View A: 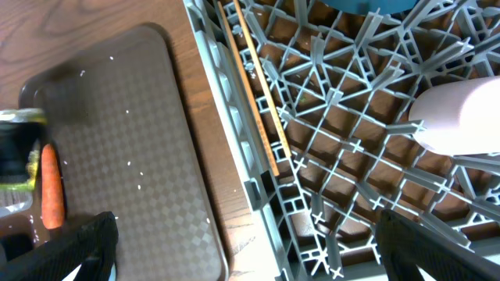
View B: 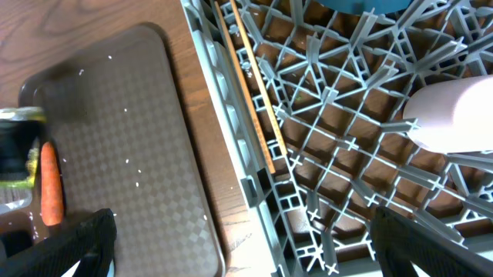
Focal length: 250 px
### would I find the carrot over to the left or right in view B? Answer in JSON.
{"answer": "left"}

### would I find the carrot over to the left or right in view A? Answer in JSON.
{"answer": "left"}

